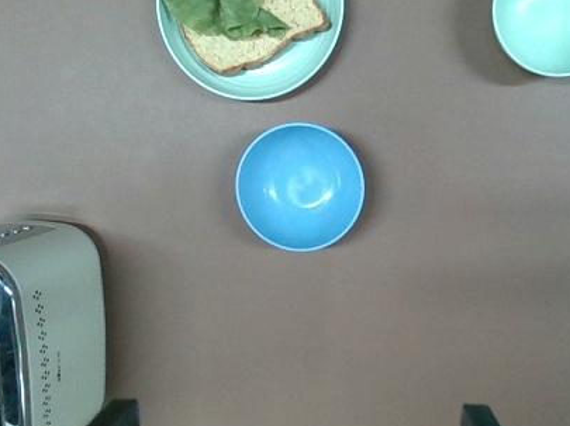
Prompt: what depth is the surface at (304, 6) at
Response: Measured from the camera, the surface at (304, 6) is 0.576 m away.

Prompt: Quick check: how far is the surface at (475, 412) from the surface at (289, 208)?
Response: Measured point to point, the surface at (475, 412) and the surface at (289, 208) are 0.483 m apart.

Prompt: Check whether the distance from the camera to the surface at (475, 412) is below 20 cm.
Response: Yes.

